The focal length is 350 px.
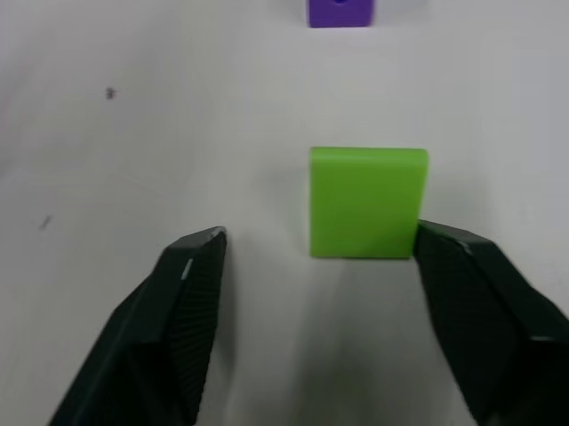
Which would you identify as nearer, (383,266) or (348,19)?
(383,266)

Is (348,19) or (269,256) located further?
(348,19)

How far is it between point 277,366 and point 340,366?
0.60 inches

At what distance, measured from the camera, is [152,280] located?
0.07 meters

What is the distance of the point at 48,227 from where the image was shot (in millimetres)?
109

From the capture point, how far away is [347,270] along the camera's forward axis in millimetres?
96

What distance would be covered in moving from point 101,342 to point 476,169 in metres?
0.11

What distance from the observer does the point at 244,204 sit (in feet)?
0.35

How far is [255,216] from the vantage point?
105 millimetres

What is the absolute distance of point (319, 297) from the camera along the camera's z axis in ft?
0.31

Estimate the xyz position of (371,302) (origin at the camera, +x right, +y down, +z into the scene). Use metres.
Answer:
(0.023, 0.024, 0.091)

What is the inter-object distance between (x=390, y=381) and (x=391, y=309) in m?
0.02

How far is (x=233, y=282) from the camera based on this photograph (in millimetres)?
96

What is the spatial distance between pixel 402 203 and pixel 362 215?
11 millimetres

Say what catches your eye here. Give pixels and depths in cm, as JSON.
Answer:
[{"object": "lime green block", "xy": [367, 202], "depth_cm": 9.1}]

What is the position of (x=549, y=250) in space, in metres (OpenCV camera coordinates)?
(0.072, 0.011, 0.094)

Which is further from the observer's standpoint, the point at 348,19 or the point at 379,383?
the point at 348,19

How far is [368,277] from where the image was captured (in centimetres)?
9.5
